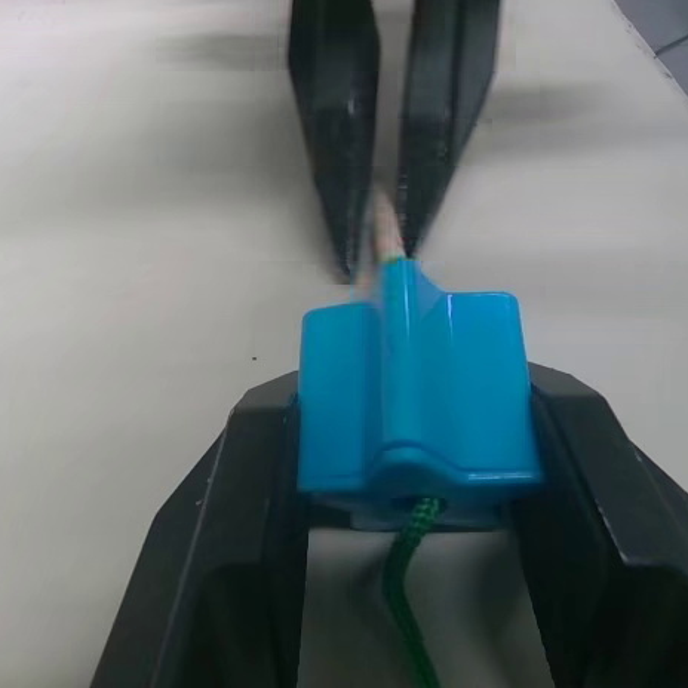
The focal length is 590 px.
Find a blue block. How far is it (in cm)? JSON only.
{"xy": [414, 390], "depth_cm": 7.1}
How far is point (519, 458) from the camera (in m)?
0.071
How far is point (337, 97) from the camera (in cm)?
11.4
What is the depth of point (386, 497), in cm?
7.5
